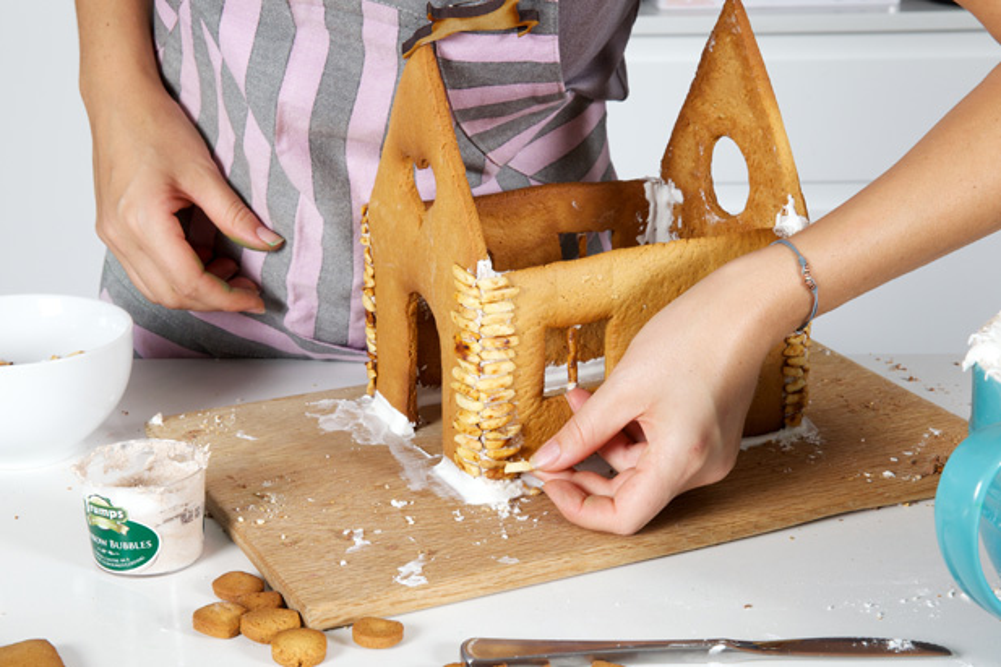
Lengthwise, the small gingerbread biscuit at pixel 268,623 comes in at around 2 cm.
